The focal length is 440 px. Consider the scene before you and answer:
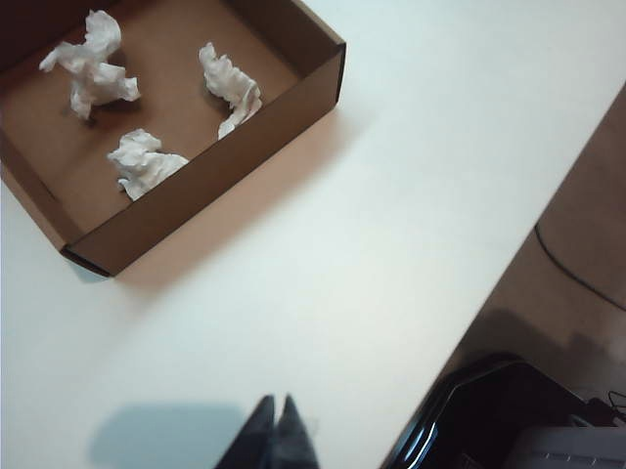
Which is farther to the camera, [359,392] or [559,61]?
[559,61]

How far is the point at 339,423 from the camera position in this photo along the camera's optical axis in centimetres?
27.0

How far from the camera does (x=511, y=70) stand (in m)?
0.352

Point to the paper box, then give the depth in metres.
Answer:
(216,175), 0.284 metres

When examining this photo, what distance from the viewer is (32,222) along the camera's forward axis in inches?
11.76

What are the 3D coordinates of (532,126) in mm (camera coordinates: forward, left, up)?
(338, -160, 83)

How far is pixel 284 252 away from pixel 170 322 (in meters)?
0.085

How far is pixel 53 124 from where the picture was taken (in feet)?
1.044

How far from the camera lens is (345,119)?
13.12 inches

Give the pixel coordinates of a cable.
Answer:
(574, 277)

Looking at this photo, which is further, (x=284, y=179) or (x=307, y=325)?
(x=284, y=179)

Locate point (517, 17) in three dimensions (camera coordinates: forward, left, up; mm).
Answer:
(368, -162, 181)

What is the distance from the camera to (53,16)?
12.75 inches

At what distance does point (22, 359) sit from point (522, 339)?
1.001 meters

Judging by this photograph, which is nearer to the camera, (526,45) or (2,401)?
(2,401)

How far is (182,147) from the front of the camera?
31.7 cm

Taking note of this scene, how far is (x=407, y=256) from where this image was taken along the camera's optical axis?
0.304m

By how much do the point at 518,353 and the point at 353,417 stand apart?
0.869 m

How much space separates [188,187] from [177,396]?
0.418 feet
